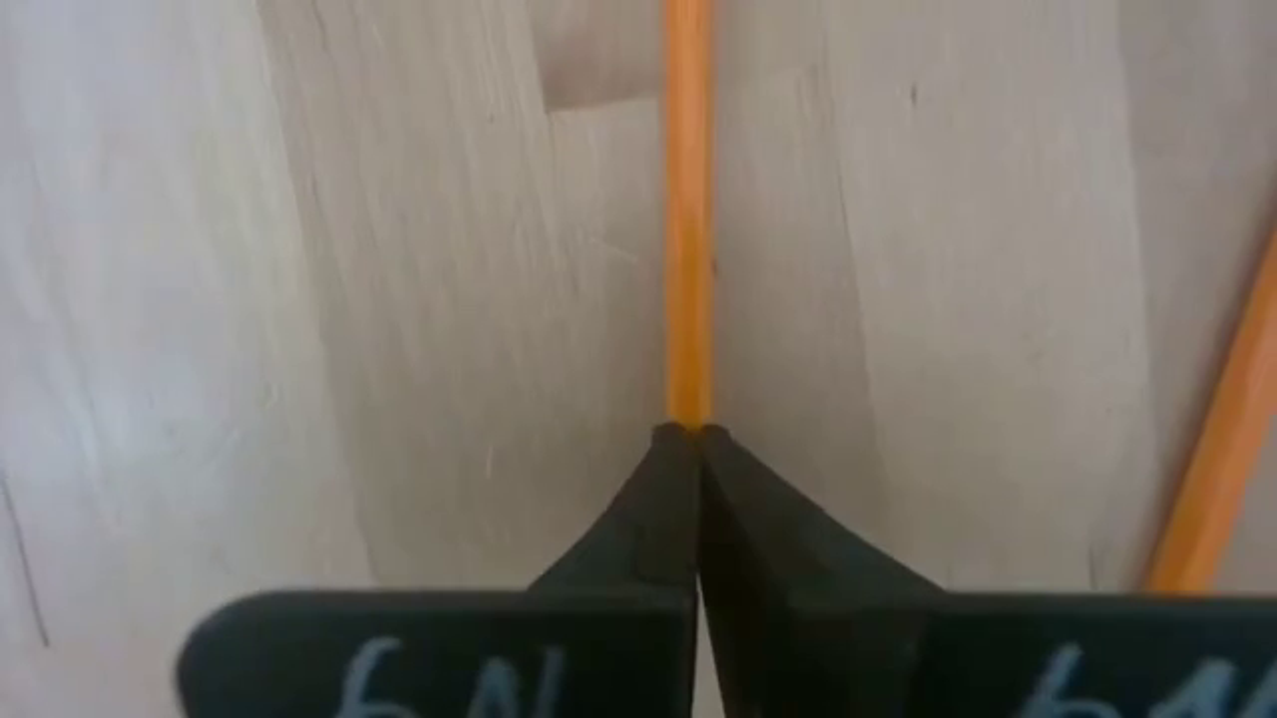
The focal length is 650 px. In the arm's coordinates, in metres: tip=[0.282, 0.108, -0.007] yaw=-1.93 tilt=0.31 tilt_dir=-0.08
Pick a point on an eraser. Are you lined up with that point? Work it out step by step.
Eraser: at (685, 411)
Going straight down, the gripper lands at: (697, 466)
Gap right in the image ≈ -0.003 m
Gap up in the image ≈ 0.010 m
Image right, in the arm's axes = (cos(yaw), sin(yaw)) = (cos(-1.93), sin(-1.93)) = (-0.352, -0.936)
Image up, in the arm's axes = (-sin(yaw), cos(yaw)) = (0.936, -0.352)
Move = gap right · image right + gap up · image up = -0.003 · (-0.352, -0.936) + 0.010 · (0.936, -0.352) = (0.010, -0.001) m
Target = tip + move = (0.282, 0.108) + (0.010, -0.001) = (0.292, 0.107) m
Length of the move = √(0.010² + (-0.001)²) = 0.010 m
Lined up (within 0.02 m)? 0.010 < 0.02, so yes
